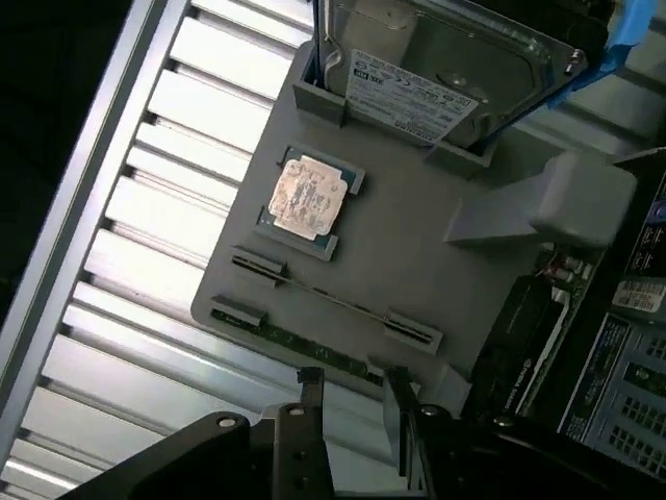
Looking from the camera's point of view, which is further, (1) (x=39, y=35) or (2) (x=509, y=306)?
(1) (x=39, y=35)

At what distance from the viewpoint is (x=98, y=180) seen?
28.4cm

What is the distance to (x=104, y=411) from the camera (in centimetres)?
28.7

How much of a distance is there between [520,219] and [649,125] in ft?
0.651

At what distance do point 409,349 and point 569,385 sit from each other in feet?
0.369

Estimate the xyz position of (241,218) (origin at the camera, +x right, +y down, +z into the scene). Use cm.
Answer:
(-6.1, -2.5, 27.9)

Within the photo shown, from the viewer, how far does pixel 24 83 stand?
1.094 meters

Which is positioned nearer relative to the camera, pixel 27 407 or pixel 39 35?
pixel 27 407

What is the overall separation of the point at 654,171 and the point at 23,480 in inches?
19.21

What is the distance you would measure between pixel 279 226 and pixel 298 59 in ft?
0.379

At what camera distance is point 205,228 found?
11.23 inches

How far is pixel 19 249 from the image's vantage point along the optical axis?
1105mm

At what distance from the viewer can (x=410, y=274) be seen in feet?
0.919

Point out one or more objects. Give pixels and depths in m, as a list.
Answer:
- hard drive [437, 74]: 0.175 m
- square silver processor [308, 199]: 0.265 m

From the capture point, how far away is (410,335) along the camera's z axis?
0.263 m

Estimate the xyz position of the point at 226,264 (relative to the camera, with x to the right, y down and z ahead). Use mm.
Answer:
(-72, 6, 280)

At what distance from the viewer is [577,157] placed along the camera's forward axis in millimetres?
145
